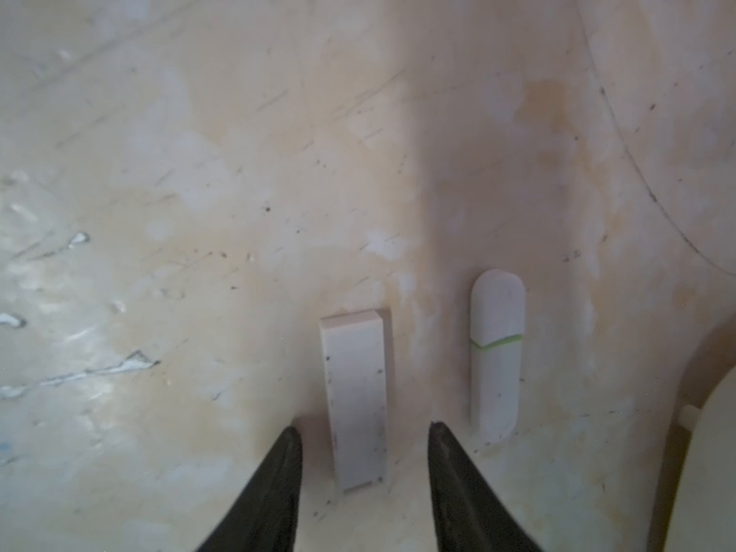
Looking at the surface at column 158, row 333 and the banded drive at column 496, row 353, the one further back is the banded drive at column 496, row 353.
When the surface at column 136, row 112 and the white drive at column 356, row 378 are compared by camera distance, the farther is the white drive at column 356, row 378.
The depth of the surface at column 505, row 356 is 10.7 cm.
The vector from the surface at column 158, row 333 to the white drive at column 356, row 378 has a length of 5.4 cm.
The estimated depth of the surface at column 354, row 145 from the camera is 8.1 cm.
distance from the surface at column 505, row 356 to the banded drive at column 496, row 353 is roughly 0.4 cm
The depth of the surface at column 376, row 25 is 7.5 cm.
